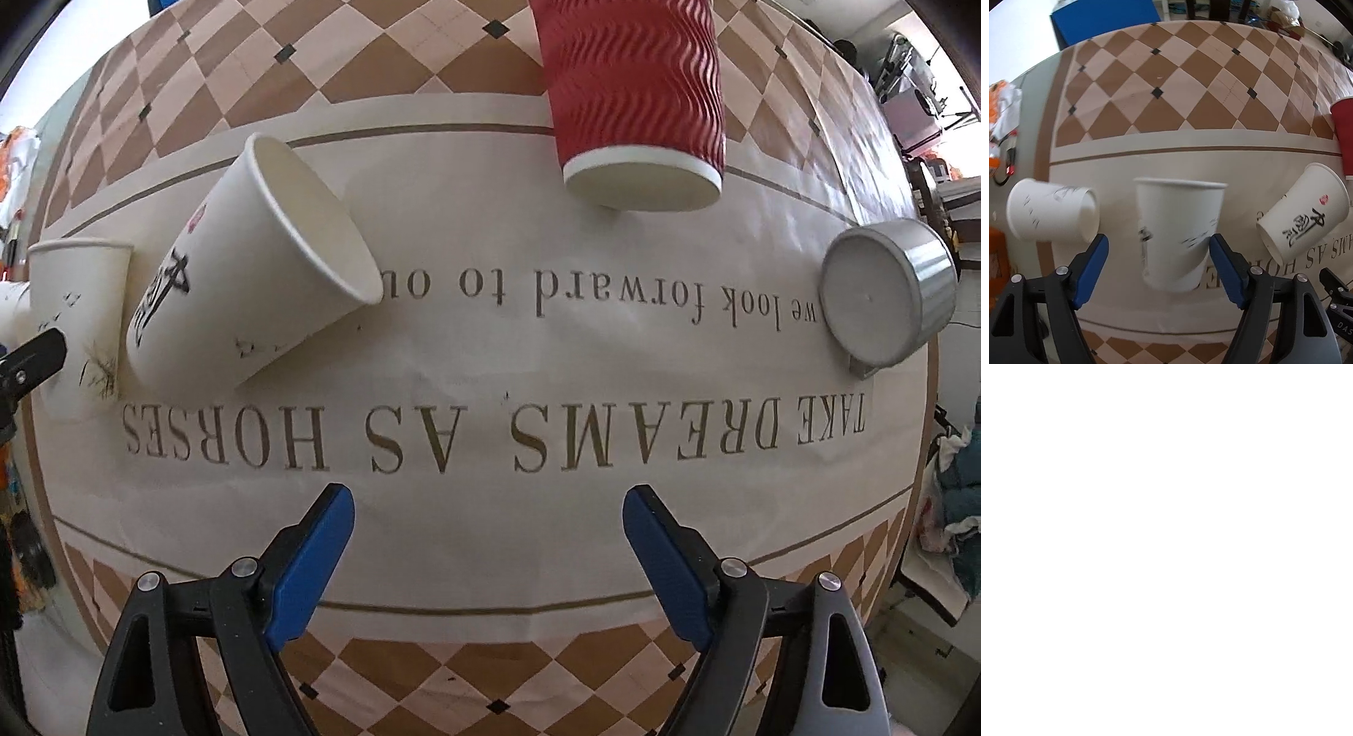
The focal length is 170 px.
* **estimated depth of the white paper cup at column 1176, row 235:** 109 mm
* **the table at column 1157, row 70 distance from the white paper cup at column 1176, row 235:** 206 mm
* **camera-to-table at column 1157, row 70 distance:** 196 mm
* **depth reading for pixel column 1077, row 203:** 133 mm
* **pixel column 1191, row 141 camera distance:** 182 mm
